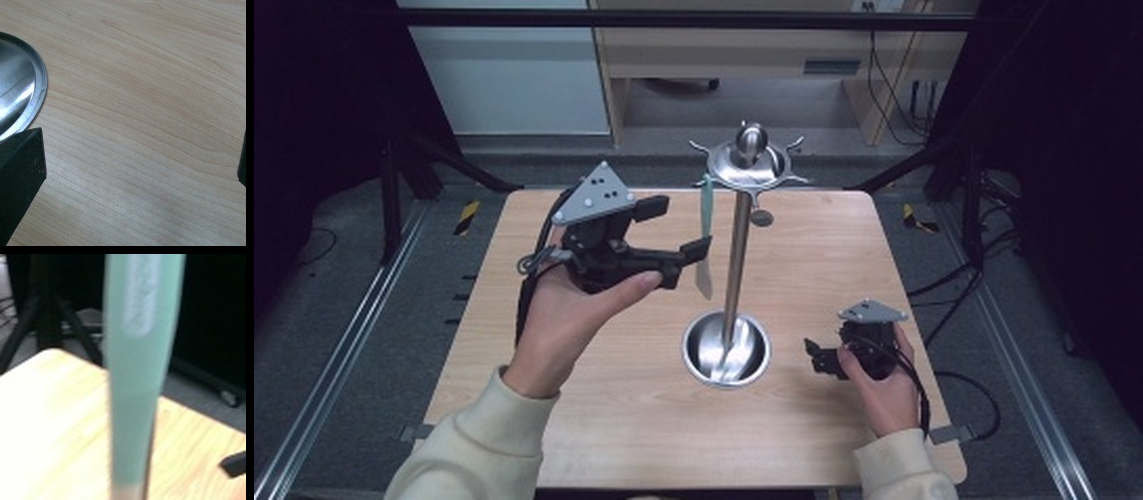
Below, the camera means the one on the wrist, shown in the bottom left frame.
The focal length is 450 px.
- camera-nearest of pixel x=234, y=304 and pixel x=33, y=343: Pixel x=234, y=304.
- pixel x=33, y=343 distance from pixel x=193, y=298: 0.77 m.
- distance camera to pixel x=72, y=367: 0.71 m.
- estimated 3D distance, pixel x=89, y=429 to pixel x=33, y=318: 1.09 m.
- distance camera to pixel x=197, y=259: 1.50 m.
- camera-nearest of pixel x=89, y=429 and pixel x=193, y=298: Pixel x=89, y=429.
